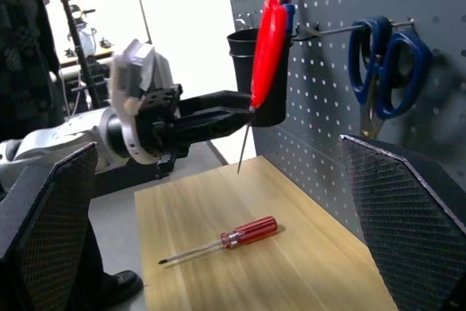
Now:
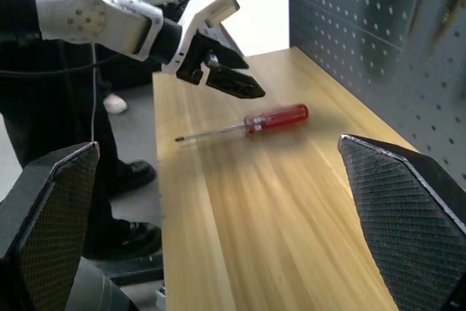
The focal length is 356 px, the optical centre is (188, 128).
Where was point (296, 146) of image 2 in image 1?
[269, 257]
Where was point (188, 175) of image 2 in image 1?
[172, 297]
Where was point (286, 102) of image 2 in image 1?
[257, 214]
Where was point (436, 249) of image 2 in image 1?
on the gripper
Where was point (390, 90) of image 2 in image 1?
[342, 199]
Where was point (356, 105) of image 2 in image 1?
[319, 211]
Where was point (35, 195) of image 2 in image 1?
on the gripper
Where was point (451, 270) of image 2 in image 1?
on the gripper
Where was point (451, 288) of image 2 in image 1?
on the gripper
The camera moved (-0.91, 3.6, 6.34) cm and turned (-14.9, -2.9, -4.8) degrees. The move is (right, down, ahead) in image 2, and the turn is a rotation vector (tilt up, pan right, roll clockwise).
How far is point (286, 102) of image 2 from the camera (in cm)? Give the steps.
In image 1: (257, 214)
Lens distortion: small
Without the rotation = (257, 214) rotated by (14.9, 2.9, 4.8) degrees = (270, 126)
Disparity in y = 126 - 102 = 24 px
Pixels from centre = 126 - 128 = -2 px
Depth = (focal length * move down - pixels from centre * move ahead) / disparity = (356 * 3.6 - (-2) * 6.34) / 24 = (1281.6 - (-12.68)) / 24 = 1294.28 / 24 = 53.9 cm
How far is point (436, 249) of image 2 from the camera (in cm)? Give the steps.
In image 1: it moves with the camera, so can't triangulate
Estimated depth: about 6.4 cm
